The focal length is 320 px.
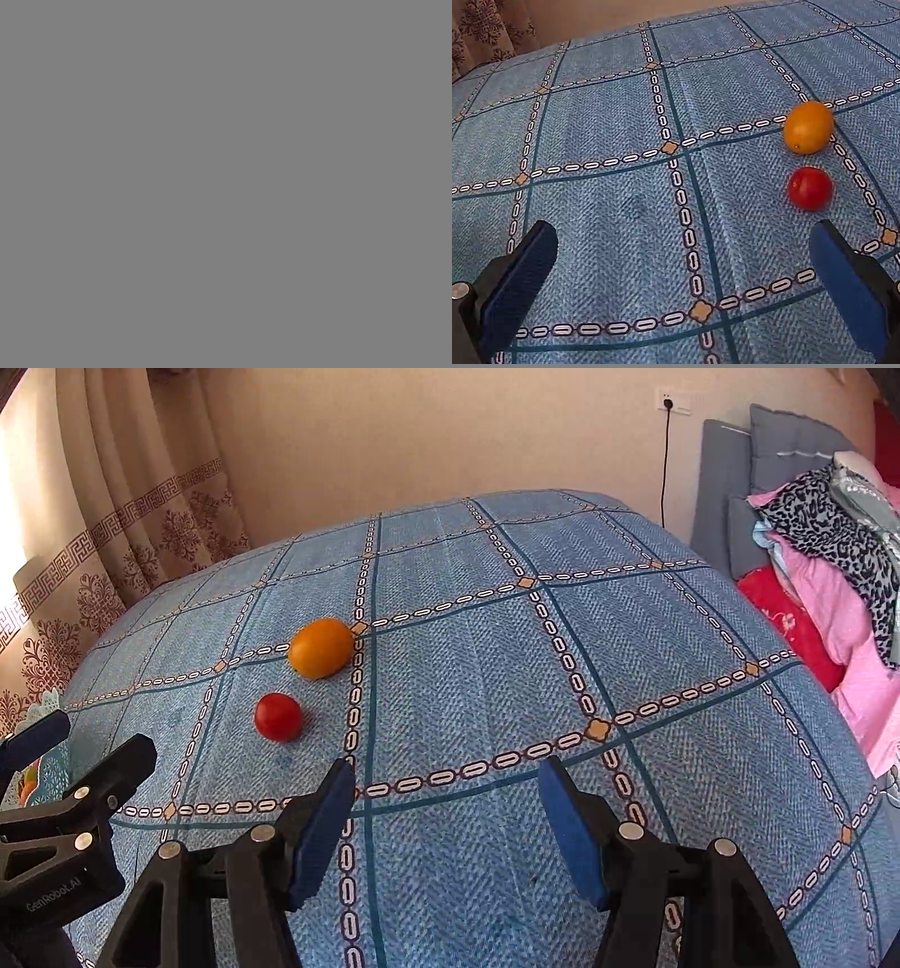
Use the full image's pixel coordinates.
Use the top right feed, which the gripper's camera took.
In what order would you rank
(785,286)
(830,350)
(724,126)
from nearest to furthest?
(830,350), (785,286), (724,126)

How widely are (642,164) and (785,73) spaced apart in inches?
6.56

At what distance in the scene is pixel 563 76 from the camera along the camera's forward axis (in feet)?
1.112

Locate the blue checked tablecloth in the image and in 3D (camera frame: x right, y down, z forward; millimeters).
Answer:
(633,210), at (-29, 20, 214)

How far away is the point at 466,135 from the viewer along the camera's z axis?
29.1 centimetres

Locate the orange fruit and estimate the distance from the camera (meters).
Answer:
(808, 127), 0.202 meters

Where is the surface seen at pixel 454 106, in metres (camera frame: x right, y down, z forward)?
(-0.309, -0.092, 0.348)

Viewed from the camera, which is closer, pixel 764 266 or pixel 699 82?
pixel 764 266

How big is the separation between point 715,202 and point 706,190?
0.012 m

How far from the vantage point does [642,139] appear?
0.255 m

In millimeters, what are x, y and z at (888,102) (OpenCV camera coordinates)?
(193, -65, 233)

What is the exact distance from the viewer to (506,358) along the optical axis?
0.149 metres

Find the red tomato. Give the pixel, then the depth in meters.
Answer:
(810, 187), 0.179 meters

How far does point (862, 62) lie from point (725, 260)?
0.830ft

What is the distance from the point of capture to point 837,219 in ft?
0.603

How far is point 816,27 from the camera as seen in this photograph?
1.113 feet

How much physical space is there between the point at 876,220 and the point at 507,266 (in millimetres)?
201

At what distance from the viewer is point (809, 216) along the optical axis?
189mm

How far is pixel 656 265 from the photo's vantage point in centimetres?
18.6

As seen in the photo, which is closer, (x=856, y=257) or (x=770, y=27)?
(x=856, y=257)
